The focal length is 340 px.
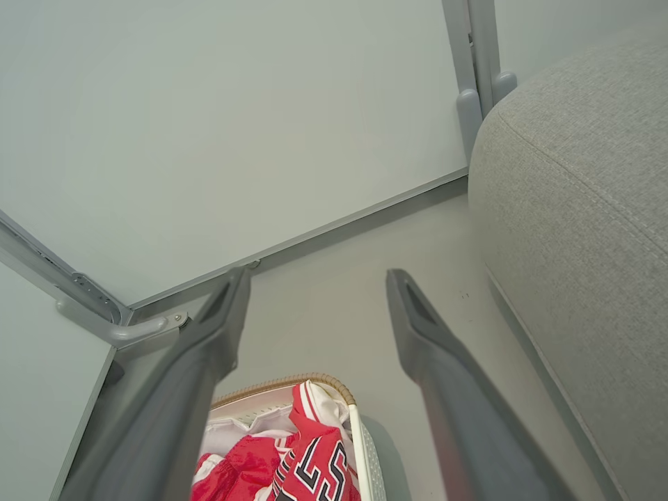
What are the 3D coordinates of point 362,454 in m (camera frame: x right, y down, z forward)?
(0.028, 0.203, 0.341)

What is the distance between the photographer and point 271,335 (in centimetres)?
73.1

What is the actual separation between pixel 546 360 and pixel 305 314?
45.5 cm

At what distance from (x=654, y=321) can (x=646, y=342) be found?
0.047 feet

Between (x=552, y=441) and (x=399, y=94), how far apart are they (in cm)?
57.1

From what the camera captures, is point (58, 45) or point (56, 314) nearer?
point (58, 45)

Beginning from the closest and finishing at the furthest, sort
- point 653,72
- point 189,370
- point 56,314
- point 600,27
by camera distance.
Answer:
1. point 189,370
2. point 653,72
3. point 600,27
4. point 56,314

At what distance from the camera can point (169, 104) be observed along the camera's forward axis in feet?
1.902

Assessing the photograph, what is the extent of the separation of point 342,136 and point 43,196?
63.5 centimetres

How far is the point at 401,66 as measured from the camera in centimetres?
59.5

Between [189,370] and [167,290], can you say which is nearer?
[189,370]

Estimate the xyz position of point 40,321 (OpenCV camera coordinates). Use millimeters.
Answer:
(-604, 147, 644)

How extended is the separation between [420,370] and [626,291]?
223 mm

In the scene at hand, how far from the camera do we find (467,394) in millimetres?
70

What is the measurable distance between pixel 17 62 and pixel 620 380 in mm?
860

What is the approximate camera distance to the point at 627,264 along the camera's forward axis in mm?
231

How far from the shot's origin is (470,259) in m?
0.666

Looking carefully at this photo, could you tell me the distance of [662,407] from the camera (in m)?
0.214

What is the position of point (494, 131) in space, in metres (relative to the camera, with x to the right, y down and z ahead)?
(0.175, -0.130, 0.387)

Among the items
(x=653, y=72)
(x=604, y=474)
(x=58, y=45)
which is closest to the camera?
(x=653, y=72)

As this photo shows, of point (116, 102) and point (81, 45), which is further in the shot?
point (116, 102)

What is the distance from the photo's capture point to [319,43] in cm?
55.5

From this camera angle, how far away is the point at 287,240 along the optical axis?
2.656 feet
